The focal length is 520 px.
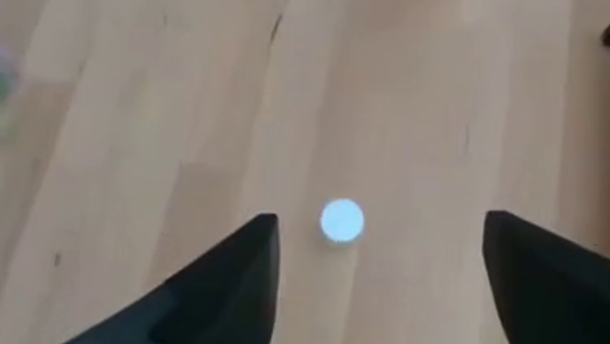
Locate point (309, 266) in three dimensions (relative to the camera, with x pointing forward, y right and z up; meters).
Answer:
(0.375, 0.004, -0.067)

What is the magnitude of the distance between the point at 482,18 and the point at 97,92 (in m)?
0.319

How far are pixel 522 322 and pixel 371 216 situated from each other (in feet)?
0.966

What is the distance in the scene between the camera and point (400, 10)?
0.424m

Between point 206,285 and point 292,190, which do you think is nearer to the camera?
point 206,285

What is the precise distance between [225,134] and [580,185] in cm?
27.5

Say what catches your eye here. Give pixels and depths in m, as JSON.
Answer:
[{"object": "bottle", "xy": [341, 222], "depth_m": 0.320}]

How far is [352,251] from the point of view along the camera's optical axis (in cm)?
37.7

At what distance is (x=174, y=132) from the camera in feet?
1.314

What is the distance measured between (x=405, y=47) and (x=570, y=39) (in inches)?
5.59

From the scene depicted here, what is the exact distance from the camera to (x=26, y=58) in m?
0.416

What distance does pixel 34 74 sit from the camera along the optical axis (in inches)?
16.25

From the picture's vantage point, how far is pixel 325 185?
389 millimetres

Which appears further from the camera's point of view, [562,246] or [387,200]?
[387,200]

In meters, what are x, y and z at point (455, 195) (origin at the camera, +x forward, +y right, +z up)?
(0.386, 0.114, -0.017)

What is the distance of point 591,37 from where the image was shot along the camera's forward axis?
0.417 m

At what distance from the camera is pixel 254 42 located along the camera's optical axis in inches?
16.46
